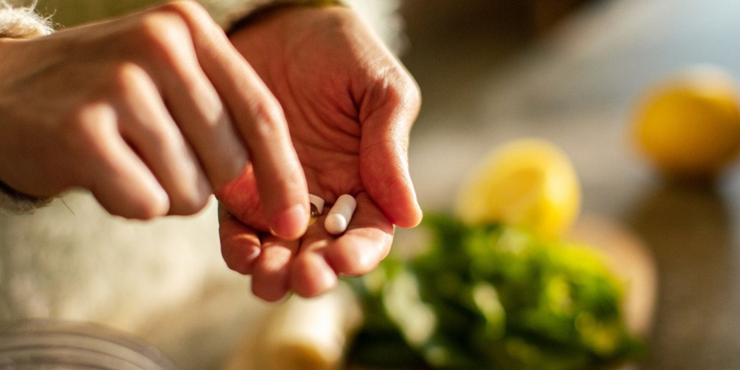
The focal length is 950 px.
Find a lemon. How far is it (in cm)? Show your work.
Location: (523, 189)
Endpoints: (461, 191), (579, 186)
Span in the image = sqrt((579 - 461)^2 + (191 - 186)^2) = 118 px
Actual span: about 6.3 cm
Depth = focal length * actual span / span in the image = 950 * 6.3 / 118 = 50.7 cm
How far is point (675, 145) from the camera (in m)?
0.57
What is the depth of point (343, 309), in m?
0.42
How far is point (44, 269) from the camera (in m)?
0.39
